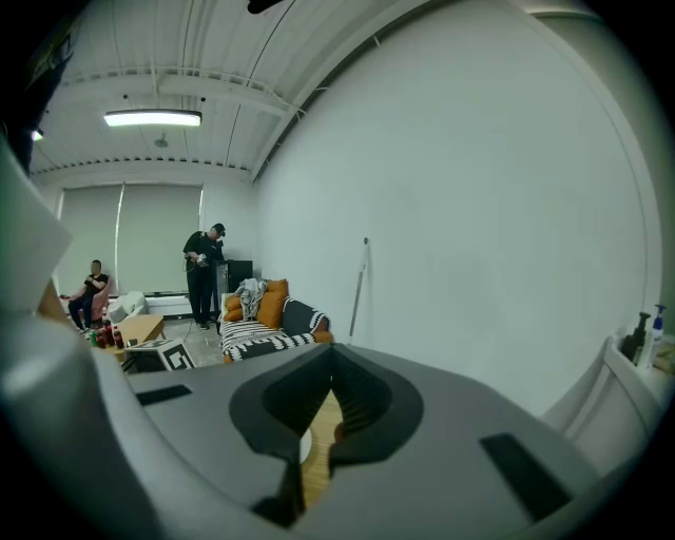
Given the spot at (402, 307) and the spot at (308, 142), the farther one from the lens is the spot at (308, 142).
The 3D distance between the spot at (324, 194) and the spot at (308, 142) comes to 0.685 metres.
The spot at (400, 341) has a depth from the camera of 0.654 metres.
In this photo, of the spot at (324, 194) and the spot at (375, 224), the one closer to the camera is the spot at (375, 224).
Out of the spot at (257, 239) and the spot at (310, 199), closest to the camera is the spot at (310, 199).
